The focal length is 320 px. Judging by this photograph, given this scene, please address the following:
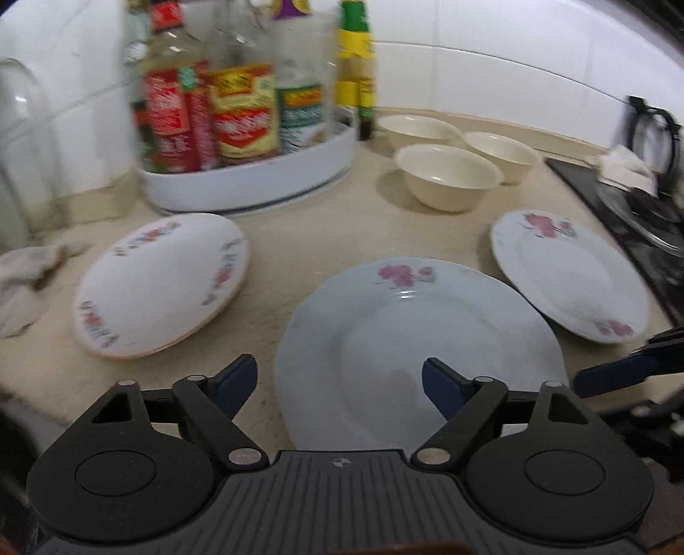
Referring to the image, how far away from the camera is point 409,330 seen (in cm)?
20.0

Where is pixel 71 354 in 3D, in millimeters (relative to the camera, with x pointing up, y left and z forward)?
(-56, 228, 193)

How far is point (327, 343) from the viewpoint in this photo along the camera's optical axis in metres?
0.19

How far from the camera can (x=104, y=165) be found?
0.31 metres

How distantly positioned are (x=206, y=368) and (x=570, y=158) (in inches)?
27.77

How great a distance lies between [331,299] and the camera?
0.21m

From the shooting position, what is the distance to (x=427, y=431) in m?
0.15

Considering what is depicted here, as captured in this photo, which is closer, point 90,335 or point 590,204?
point 90,335

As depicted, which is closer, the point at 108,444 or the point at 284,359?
the point at 108,444

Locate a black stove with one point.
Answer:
(618, 231)

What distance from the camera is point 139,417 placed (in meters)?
0.07

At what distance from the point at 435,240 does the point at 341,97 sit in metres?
0.30

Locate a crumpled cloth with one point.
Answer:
(25, 278)

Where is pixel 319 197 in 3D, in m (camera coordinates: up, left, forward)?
(0.102, 0.025, 0.344)

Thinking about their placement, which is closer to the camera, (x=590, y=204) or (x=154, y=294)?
(x=154, y=294)

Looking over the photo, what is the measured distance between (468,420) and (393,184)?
1.087ft

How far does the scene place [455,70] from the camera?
0.43 m

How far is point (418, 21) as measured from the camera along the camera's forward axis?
0.38 meters

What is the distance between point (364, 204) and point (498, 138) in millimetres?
259
